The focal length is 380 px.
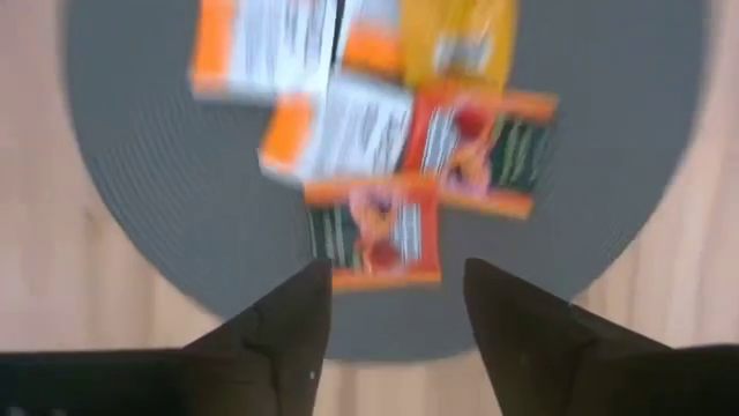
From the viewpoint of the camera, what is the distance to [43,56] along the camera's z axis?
0.751 feet

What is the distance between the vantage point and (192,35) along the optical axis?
216 millimetres

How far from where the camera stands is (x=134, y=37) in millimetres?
220

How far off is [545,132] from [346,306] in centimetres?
15.3

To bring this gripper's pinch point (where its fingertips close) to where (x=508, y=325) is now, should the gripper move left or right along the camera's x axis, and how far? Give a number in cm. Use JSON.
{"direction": "right", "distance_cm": 2.0}

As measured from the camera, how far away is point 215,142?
0.22 meters

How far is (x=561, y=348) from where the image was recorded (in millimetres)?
64

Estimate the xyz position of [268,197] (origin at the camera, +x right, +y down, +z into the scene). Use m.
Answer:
(-0.059, -0.008, 0.225)

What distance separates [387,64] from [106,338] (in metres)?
0.26

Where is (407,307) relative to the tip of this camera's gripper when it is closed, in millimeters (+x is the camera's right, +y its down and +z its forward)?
(14, 41, 118)

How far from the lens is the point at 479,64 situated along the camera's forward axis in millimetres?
204

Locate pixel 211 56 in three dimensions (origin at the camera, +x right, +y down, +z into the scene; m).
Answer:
(-0.089, -0.089, 0.214)

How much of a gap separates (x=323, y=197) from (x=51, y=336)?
0.706 feet

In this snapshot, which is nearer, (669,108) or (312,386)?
(312,386)

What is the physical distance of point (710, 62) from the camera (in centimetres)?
19.9

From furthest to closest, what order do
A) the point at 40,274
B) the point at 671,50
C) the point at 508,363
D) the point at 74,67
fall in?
the point at 40,274 > the point at 74,67 > the point at 671,50 > the point at 508,363

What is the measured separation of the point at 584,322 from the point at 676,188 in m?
0.20

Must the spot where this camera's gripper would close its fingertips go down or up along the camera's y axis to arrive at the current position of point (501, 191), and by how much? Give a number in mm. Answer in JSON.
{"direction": "up", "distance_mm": 29}

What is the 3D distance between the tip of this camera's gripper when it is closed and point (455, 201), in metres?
0.12

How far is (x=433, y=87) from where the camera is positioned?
207 mm

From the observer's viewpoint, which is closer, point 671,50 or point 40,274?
point 671,50

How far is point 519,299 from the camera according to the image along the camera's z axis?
7.8 cm

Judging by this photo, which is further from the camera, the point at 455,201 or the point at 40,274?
the point at 40,274

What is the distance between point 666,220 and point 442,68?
0.505ft

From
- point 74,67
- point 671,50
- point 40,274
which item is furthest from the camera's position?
point 40,274

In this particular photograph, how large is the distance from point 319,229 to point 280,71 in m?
0.09

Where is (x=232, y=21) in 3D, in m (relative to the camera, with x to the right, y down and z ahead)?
(-0.076, -0.107, 0.211)
